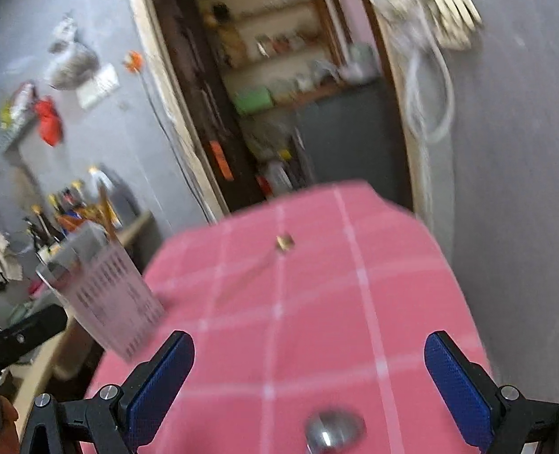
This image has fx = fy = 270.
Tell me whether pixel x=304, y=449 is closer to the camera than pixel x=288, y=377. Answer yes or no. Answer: Yes
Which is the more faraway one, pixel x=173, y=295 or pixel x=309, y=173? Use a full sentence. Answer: As for pixel x=173, y=295 and pixel x=309, y=173, the farther away is pixel x=309, y=173.
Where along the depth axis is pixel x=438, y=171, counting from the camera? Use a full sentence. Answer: The picture puts pixel x=438, y=171 at a depth of 80.6 cm.
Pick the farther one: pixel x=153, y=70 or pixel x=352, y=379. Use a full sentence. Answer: As for pixel x=153, y=70 and pixel x=352, y=379, the farther away is pixel x=153, y=70.
